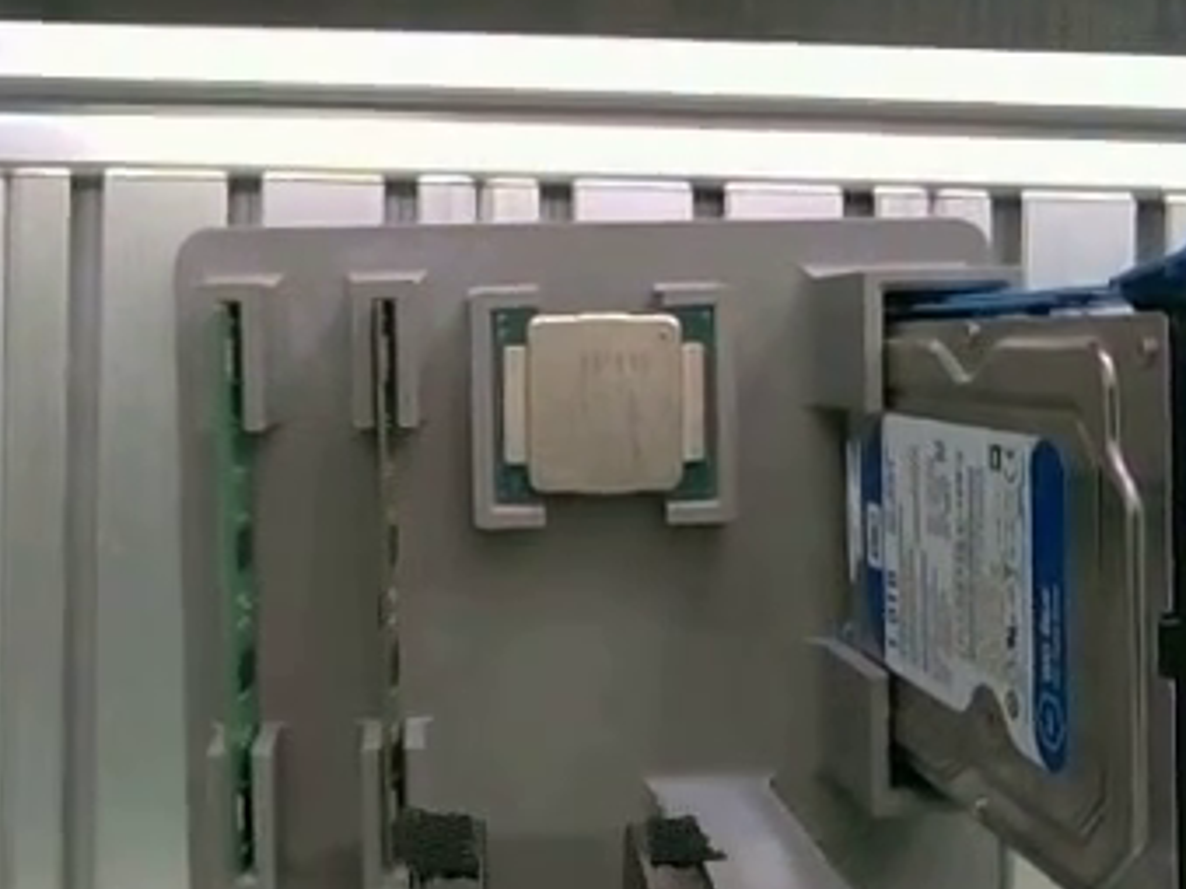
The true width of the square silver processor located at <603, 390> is 46 millimeters.
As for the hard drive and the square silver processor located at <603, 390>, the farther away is the square silver processor.
